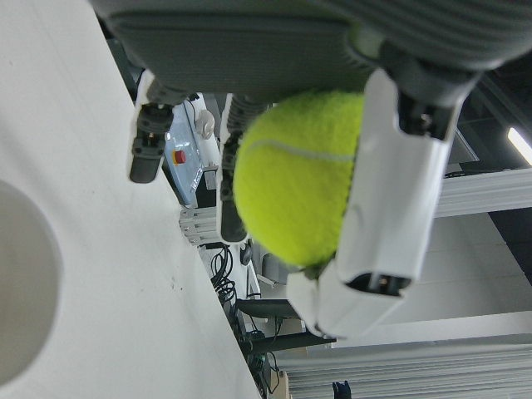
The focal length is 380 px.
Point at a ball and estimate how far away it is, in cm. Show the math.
Pixel: (303, 174)
Endpoints: (279, 257), (306, 93)
Apparent size = √((306 − 279)² + (257 − 93)²) = 166 px
True size ≈ 4.8 cm
Depth = focal length × true size ÷ apparent size = 380 × 4.8 ÷ 166 = 11.0 cm
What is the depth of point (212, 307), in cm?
79.7
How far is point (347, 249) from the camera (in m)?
0.084
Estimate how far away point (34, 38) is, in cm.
34.9
